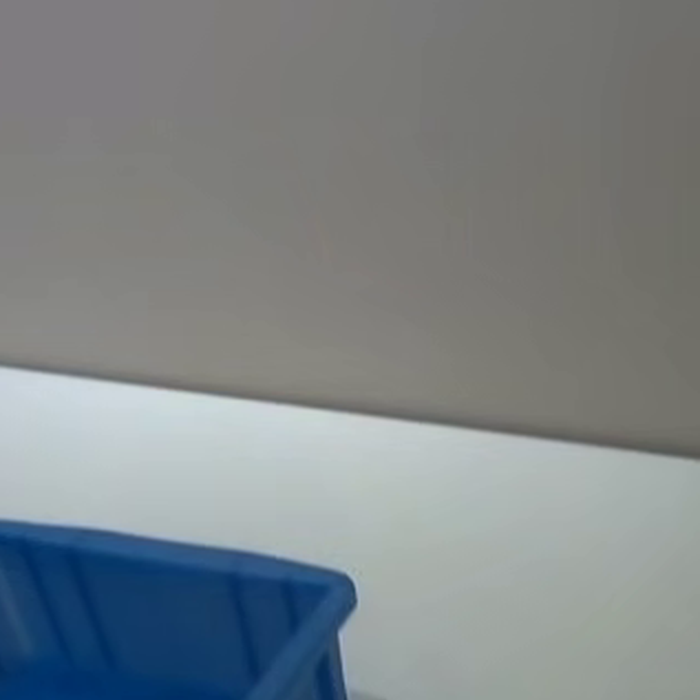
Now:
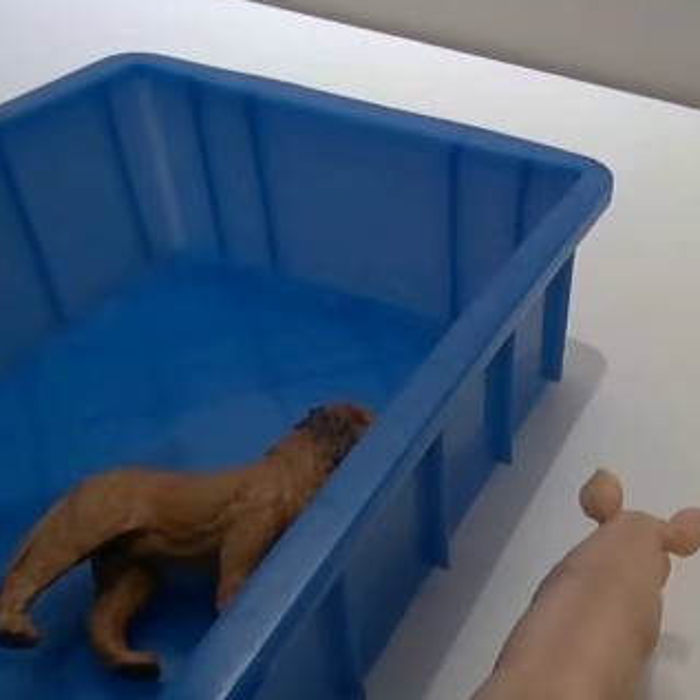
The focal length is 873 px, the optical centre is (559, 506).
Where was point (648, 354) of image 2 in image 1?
[430, 699]
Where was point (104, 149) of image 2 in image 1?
out of view
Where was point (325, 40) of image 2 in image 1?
[188, 412]
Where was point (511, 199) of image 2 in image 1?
[282, 604]
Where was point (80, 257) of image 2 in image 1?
out of view
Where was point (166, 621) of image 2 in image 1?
out of view
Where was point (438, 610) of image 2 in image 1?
out of view
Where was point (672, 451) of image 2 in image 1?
out of view
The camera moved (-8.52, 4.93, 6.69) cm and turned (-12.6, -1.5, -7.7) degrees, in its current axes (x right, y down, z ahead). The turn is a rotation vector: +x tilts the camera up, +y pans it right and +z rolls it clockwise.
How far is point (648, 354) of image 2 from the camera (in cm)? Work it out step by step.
In image 1: (430, 699)
Lens distortion: small
Without the rotation = (430, 699) rotated by (12.6, 1.5, 7.7) degrees = (444, 487)
Disparity in x = 444 - 648 = -204 px
Pixels from centre = 444 - 559 = -115 px
Depth = (focal length × move right - pixels from centre × move ahead) / disparity = (873 × (-8.52) - (-115) × 6.69) / (-204) = (-7437.96 - (-769.35)) / (-204) = -6668.61 / (-204) = 32.7 cm
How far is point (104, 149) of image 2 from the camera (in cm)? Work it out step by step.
In image 1: out of view, so can't triangulate
Estimated depth ≈ 29.2 cm
